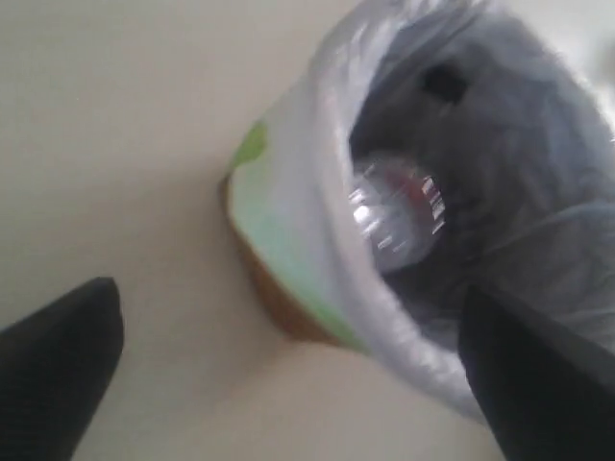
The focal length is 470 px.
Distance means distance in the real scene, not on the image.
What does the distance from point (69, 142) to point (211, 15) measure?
0.620 ft

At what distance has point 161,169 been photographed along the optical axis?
16.19 inches

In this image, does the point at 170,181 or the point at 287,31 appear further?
the point at 287,31

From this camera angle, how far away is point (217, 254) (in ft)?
1.368

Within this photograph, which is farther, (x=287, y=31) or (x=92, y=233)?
(x=287, y=31)

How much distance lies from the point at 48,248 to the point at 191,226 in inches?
4.29

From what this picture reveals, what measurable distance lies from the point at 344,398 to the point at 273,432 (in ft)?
0.249

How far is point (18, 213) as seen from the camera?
1.160 feet

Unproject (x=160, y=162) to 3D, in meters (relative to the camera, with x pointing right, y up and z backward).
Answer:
(-0.126, 0.040, -0.412)

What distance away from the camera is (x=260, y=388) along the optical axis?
41.1 cm

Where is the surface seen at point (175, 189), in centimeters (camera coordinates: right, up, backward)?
(-11.3, 1.7, -41.2)

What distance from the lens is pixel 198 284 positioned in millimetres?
403

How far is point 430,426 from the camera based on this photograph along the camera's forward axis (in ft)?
1.592

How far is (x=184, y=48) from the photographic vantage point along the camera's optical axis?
1.469 feet

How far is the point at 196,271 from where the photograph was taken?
40.5 centimetres

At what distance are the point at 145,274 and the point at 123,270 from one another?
0.017 metres

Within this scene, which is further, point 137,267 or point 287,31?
point 287,31

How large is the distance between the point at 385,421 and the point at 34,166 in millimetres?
384

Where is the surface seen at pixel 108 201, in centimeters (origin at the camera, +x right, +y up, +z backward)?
(-16.0, 0.6, -38.5)

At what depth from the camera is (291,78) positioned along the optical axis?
495mm

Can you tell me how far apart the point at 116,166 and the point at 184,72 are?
0.112m
